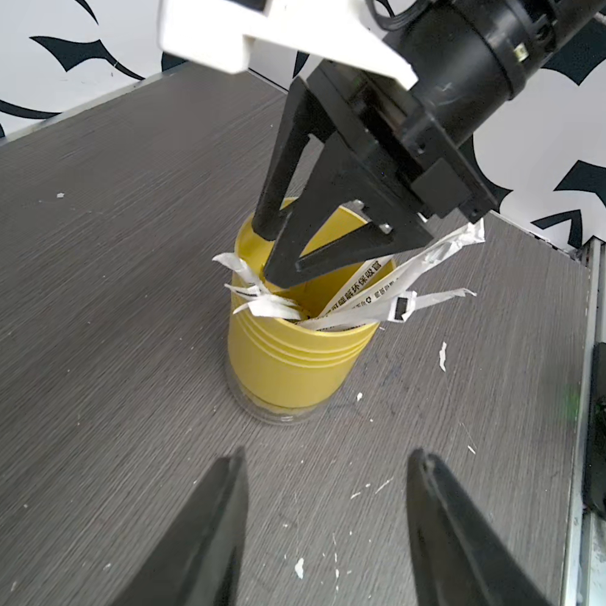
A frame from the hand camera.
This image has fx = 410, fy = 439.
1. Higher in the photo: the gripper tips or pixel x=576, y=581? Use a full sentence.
In the photo, the gripper tips appear higher than pixel x=576, y=581.
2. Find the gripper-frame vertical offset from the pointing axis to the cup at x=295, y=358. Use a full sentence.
The gripper's vertical error to the cup at x=295, y=358, expressed in its own frame, is 9.2 cm down.
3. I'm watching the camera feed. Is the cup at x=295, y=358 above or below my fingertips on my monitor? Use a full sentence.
The cup at x=295, y=358 appears above the fingertips in the image.
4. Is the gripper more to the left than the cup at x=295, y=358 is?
no
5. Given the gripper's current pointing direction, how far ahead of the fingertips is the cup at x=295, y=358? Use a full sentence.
Along the tool axis, the cup at x=295, y=358 sits beyond the tool tip by 14.4 cm.
